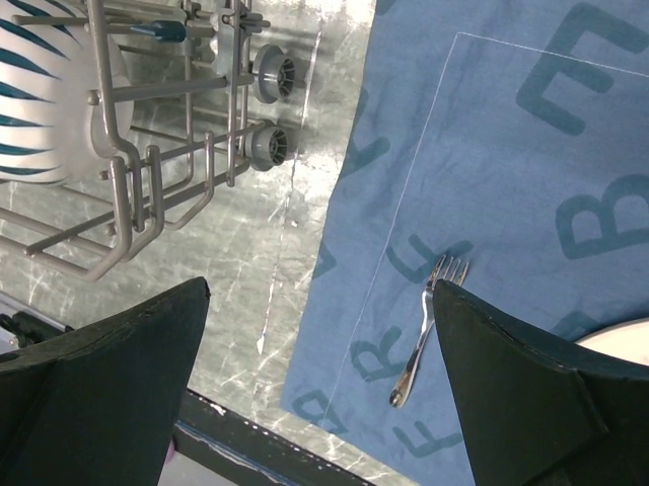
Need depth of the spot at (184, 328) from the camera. Approximately 12.9 centimeters.
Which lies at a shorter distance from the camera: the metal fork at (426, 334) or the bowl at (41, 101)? The bowl.
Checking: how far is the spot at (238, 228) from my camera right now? Approximately 34.0 centimeters.
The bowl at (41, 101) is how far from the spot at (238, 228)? Approximately 16.8 centimeters.
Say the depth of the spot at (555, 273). Approximately 25.6 centimeters.
